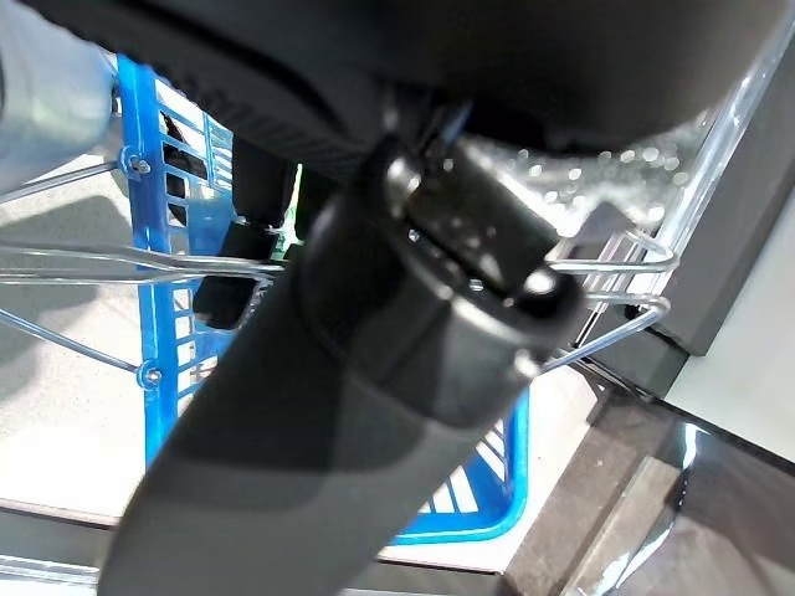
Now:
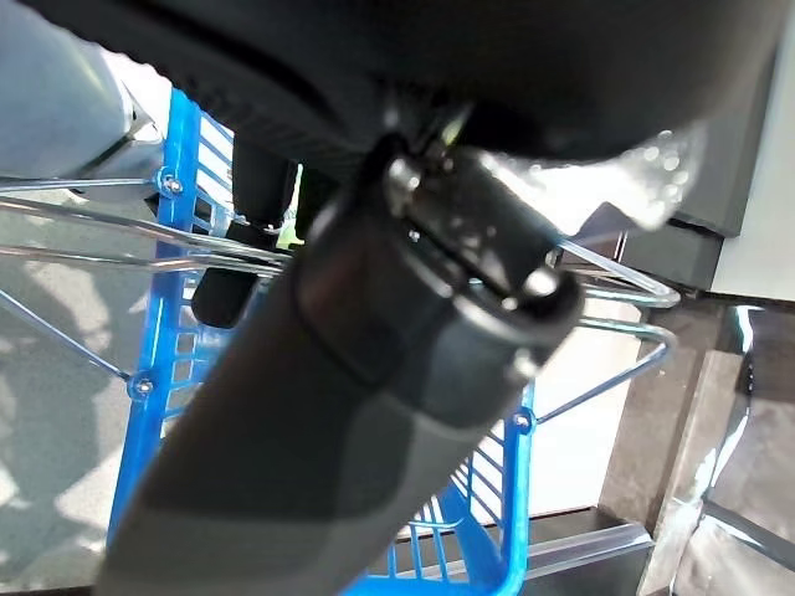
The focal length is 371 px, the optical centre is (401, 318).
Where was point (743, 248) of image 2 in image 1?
[705, 370]
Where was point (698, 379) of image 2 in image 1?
[631, 480]
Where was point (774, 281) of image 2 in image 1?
[724, 410]
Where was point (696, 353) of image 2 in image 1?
[636, 454]
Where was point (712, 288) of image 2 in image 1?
[666, 398]
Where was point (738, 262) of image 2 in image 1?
[697, 381]
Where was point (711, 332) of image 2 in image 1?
[655, 438]
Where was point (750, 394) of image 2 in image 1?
[679, 509]
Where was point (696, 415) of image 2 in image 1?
[618, 514]
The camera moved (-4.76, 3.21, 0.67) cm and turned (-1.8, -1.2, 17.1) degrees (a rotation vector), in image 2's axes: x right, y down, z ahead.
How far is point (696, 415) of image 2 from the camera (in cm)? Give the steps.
Same point in image 1: (618, 514)
Lens distortion: small
Without the rotation = (618, 514) rotated by (1.8, 1.2, -17.1) degrees = (672, 429)
Parallax in x = 672 - 696 = -24 px
Pixels from centre = 672 - 401 = 271 px
Depth = (focal length * move right - pixels from centre * move ahead) / parallax = (371 * (-4.76) - 271 * 0.67) / (-24) = (-1765.96 - 181.57) / (-24) = -1947.53 / (-24) = 81.1 cm
